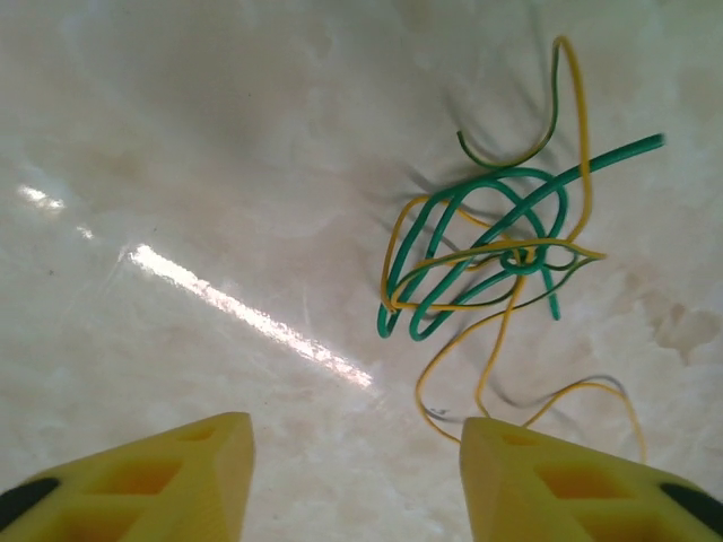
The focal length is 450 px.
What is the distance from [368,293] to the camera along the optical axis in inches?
6.60

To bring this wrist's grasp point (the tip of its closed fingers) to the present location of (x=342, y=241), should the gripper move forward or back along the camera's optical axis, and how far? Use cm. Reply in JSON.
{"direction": "forward", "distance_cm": 6.2}

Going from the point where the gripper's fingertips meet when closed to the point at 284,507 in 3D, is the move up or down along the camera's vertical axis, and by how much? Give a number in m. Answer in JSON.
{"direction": "down", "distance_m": 0.078}

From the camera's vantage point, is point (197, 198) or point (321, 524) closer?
point (197, 198)

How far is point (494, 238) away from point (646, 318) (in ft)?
0.322

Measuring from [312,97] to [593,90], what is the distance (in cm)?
9.6

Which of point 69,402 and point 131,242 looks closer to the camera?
point 131,242

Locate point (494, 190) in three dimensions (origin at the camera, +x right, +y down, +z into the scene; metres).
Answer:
(0.050, -0.030, 0.159)

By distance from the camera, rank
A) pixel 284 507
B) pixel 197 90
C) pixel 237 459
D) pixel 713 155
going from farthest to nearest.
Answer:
pixel 284 507 → pixel 713 155 → pixel 197 90 → pixel 237 459

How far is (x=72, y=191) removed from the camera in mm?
131

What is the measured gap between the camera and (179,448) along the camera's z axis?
0.075 metres

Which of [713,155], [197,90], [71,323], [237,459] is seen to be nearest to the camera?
[237,459]

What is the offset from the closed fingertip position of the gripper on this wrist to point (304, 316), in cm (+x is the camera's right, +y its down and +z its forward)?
(-1.9, -1.9, 7.3)

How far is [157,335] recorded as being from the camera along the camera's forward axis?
15.8 cm

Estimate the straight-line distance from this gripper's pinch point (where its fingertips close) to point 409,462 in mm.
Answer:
137

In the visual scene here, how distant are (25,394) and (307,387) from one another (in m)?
0.102

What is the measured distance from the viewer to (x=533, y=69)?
0.467 feet

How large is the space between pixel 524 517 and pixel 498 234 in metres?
0.118

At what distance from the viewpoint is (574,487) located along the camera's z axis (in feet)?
0.237

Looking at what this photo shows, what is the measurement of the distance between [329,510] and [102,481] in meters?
0.179

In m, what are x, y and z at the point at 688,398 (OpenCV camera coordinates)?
(0.182, 0.067, 0.239)

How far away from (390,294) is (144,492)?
111 millimetres

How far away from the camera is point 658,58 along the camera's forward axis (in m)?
0.149

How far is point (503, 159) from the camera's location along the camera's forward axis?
0.154m

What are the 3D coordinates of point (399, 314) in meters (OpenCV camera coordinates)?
(0.018, 0.015, 0.174)

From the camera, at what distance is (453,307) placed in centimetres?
17.6

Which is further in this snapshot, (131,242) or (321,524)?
(321,524)
